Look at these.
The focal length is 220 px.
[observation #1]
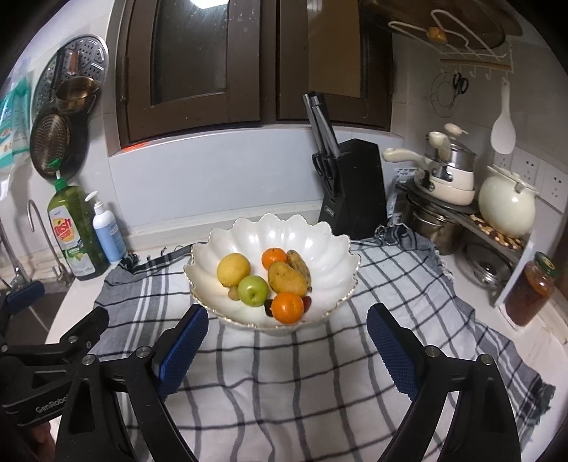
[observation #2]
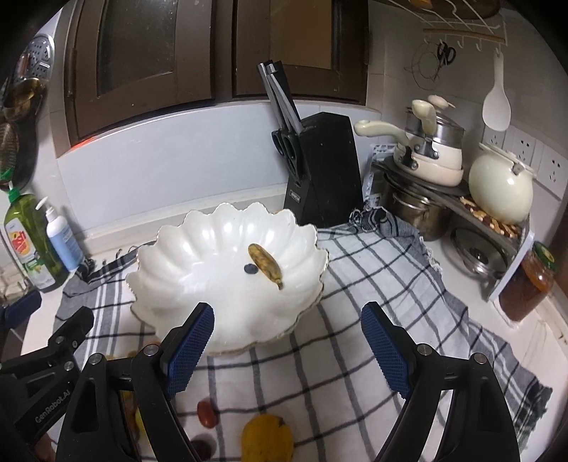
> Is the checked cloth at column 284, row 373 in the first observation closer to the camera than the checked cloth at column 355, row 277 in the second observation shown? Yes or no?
Yes.
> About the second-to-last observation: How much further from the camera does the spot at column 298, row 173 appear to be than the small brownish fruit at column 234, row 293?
17.2cm.
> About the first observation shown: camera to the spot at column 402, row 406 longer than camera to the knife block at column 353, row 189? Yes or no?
No.
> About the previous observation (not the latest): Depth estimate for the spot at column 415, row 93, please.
43.8cm.
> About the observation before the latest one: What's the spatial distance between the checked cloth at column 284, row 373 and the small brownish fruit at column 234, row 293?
15.0cm.
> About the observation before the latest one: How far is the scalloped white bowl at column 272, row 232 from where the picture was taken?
46.1cm.
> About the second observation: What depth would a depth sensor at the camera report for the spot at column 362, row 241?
42.4cm.
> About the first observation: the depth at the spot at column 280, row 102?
45.8cm.
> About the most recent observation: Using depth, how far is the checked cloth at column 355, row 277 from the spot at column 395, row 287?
7.2cm.
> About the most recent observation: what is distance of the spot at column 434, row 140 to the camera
32.5cm.
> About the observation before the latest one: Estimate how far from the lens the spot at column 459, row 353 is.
23.4cm.
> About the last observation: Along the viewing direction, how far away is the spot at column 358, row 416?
17.7cm.
